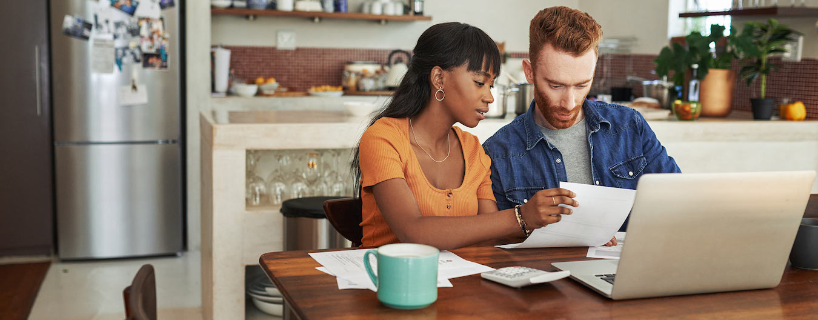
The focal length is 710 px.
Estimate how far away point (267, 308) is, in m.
2.758
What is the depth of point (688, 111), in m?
2.871
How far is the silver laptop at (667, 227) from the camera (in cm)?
104.4
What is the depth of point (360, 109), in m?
2.773
